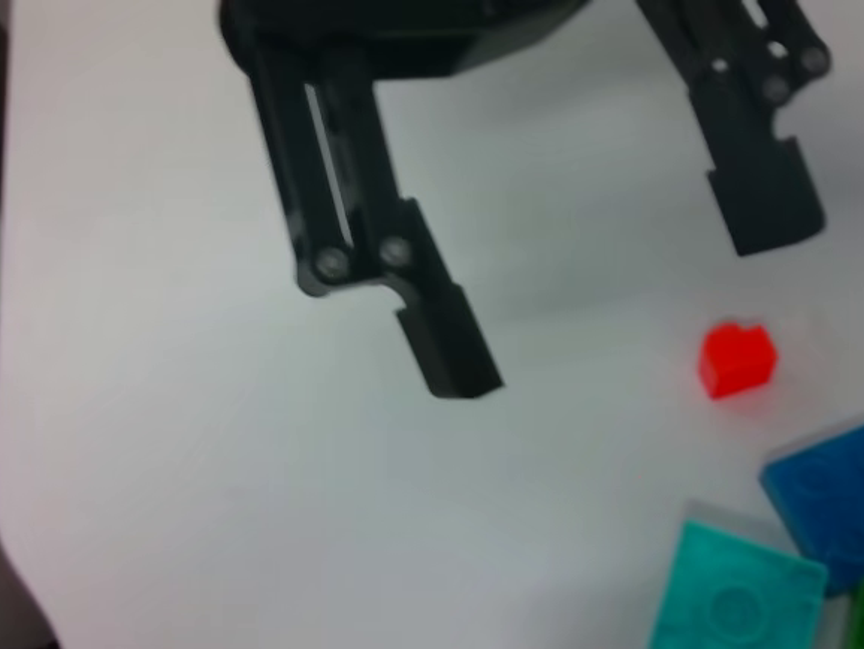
The blue block at x=737, y=627 has a depth from the camera of 20 cm.
The camera sees the red block at x=740, y=358 at a depth of 22 cm.
The red block at x=740, y=358 has a width of 2 cm.
